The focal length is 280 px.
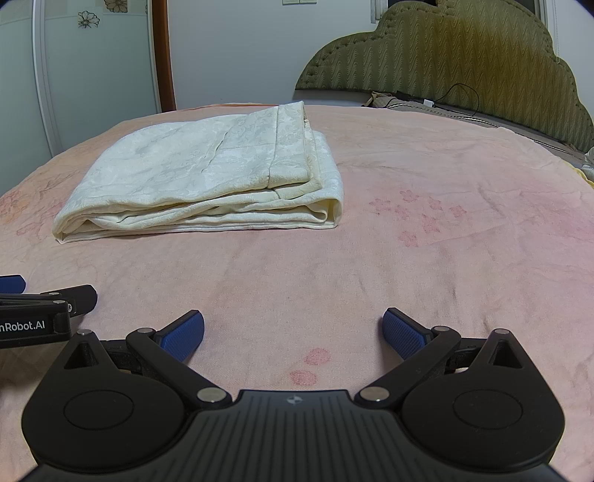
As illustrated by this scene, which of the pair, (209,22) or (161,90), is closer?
(209,22)

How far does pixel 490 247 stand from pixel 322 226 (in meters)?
0.150

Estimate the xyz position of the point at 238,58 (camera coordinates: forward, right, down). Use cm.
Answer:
(127.8, -33.9, -110.2)

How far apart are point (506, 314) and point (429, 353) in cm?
12.2

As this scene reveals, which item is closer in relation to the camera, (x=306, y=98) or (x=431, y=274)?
(x=431, y=274)

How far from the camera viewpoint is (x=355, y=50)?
1123 millimetres

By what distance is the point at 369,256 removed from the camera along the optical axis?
19.8cm

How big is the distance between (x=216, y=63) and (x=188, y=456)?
1.774 meters

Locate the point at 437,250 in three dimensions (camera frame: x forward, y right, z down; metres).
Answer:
(0.199, 0.109, -0.001)

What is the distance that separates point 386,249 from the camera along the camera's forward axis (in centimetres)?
20.2

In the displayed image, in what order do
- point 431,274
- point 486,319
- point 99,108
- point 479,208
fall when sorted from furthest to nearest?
point 99,108 → point 479,208 → point 431,274 → point 486,319

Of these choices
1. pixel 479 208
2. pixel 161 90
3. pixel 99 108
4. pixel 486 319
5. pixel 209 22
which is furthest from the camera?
pixel 161 90

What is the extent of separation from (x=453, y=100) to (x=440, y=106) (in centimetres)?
15.0

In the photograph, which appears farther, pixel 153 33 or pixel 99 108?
pixel 153 33

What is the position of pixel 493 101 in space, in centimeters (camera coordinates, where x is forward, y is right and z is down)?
(111.5, 111.2, -85.9)

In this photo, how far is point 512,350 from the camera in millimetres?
70

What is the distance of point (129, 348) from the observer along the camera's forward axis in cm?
7.9

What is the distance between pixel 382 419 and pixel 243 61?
1.697 meters

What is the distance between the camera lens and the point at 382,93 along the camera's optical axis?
1214mm

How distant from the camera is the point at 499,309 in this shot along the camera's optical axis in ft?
0.494

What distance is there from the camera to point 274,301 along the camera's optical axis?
0.171 metres

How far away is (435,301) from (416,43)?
58.73 inches

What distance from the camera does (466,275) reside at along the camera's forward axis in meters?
0.176
